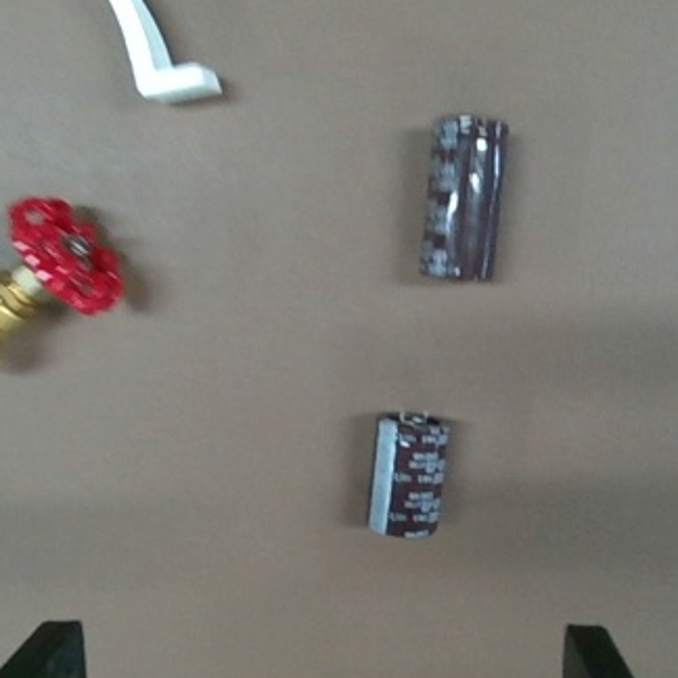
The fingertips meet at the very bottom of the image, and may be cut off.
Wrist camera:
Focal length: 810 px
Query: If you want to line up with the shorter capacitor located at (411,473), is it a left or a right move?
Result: right
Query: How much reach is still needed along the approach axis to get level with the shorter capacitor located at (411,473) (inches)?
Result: about 6.3 in
